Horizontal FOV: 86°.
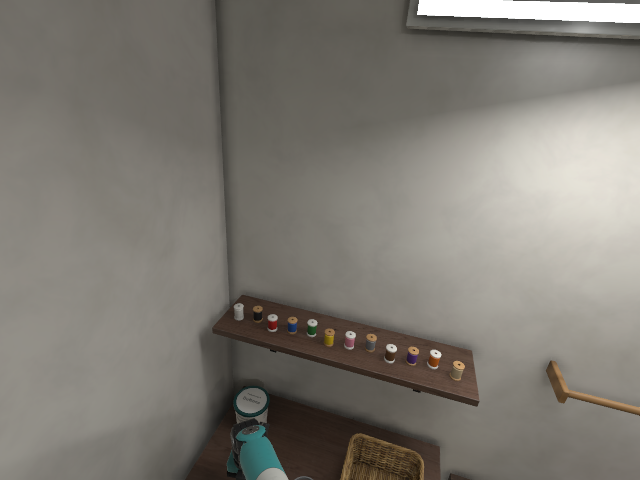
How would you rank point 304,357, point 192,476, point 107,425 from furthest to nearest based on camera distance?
1. point 192,476
2. point 304,357
3. point 107,425

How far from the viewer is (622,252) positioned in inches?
30.44

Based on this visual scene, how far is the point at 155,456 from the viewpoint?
36.29 inches

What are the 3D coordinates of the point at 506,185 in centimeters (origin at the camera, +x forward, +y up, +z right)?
(78.7, 12.4, 42.5)

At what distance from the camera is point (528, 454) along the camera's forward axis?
1.07m

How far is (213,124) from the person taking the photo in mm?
894

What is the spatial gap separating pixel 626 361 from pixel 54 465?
127.5 cm

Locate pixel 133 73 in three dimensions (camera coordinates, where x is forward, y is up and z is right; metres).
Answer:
(0.626, 0.302, -0.338)

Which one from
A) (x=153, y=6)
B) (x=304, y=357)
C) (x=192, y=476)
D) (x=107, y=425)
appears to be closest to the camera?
(x=153, y=6)

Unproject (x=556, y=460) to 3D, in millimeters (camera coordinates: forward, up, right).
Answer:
(1048, -669, 718)

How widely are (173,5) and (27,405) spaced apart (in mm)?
763

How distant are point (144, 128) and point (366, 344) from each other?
0.73 meters

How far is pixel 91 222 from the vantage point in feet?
1.97

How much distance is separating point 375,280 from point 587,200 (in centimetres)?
52.3

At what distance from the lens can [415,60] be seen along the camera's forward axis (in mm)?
741

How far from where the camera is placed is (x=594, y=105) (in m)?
0.68

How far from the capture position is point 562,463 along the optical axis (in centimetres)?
104.6

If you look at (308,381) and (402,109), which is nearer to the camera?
(402,109)

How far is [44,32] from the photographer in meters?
0.47

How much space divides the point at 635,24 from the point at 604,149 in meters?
0.22

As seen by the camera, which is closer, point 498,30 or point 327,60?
point 498,30

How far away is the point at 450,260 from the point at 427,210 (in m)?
0.15
